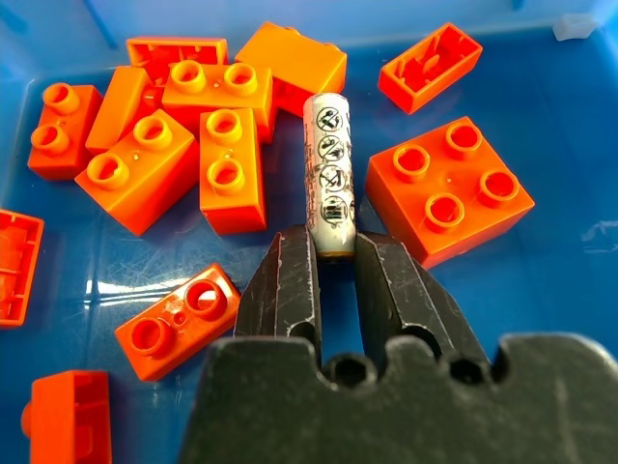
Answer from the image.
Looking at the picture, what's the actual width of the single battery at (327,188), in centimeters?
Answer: 1.3 cm
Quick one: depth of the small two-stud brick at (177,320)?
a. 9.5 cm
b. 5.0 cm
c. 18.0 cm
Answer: a.
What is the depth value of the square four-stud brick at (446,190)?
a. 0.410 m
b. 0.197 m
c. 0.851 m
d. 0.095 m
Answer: d.
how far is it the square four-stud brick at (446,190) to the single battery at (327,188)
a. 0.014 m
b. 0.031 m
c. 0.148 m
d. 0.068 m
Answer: b.
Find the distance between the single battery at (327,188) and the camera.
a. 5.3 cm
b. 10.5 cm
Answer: b.
